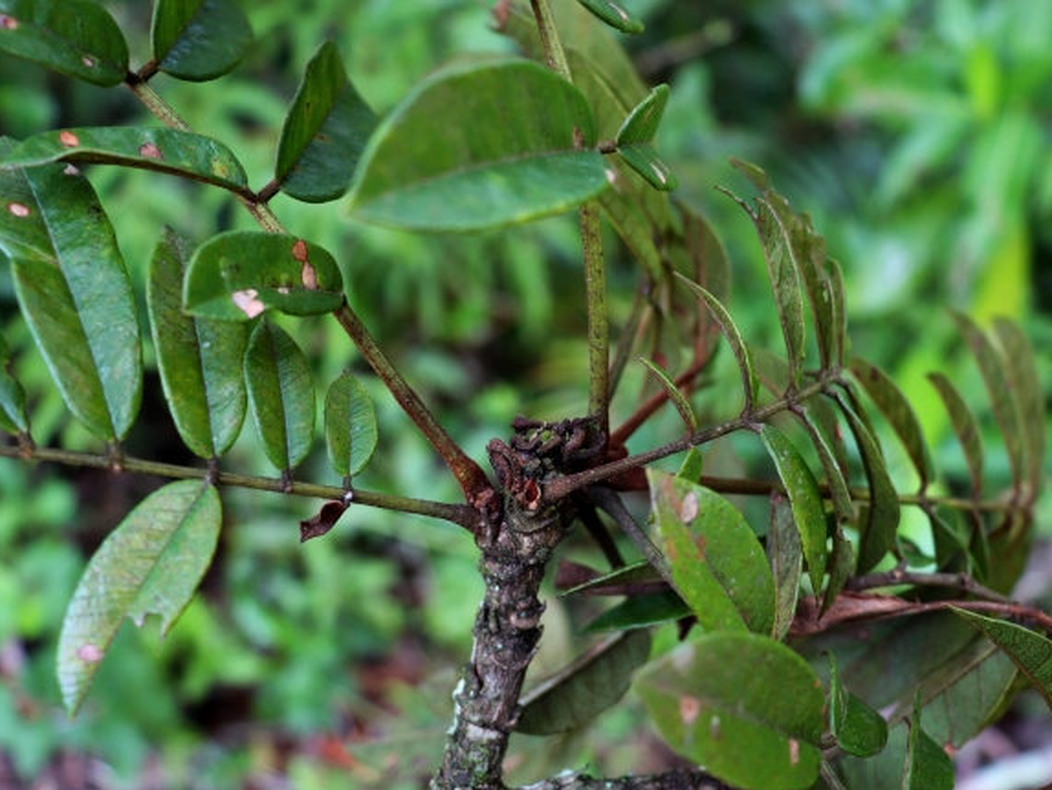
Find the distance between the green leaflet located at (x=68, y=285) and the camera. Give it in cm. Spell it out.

Twenty-one centimetres.

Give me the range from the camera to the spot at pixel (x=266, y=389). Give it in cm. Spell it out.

Twenty-two centimetres.

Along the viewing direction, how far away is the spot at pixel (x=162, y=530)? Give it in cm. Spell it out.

Twenty-one centimetres.

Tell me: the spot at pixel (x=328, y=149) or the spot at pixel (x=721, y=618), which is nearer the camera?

The spot at pixel (x=721, y=618).

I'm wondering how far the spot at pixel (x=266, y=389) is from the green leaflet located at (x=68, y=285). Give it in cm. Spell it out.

Four centimetres.

